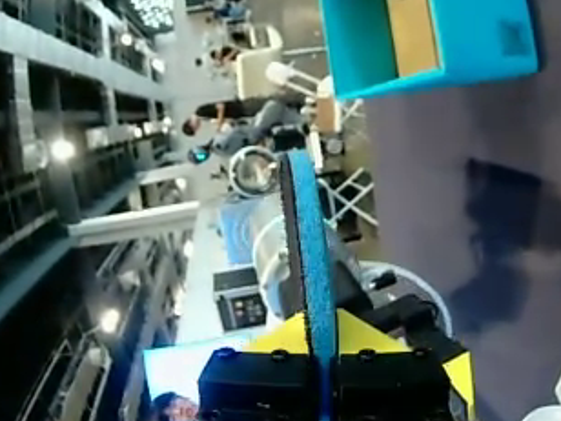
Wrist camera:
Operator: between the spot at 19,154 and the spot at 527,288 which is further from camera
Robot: spot at 19,154
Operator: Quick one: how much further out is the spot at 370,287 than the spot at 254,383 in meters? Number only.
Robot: 0.244
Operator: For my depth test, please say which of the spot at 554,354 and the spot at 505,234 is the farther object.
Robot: spot at 505,234
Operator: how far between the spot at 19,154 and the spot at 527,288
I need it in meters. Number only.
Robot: 6.261
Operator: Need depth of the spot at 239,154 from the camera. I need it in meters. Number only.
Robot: 3.397
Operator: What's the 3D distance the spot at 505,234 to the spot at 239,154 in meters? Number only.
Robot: 3.047
